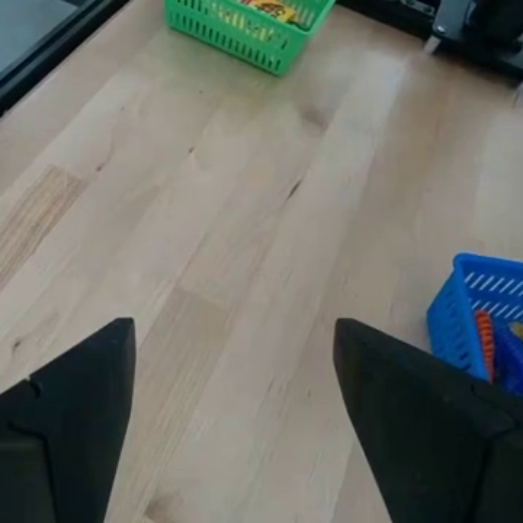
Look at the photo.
To reach the green basket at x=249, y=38, the hand has to go right.
For the fingers to line up with the orange coil, the hand should shift 16.2 centimetres to the right.
The fingertips would draw even with the green basket after a forward move of 37.5 centimetres.
The forward offset of the orange coil from the gripper's fingertips along the gripper's axis is 15.8 centimetres.
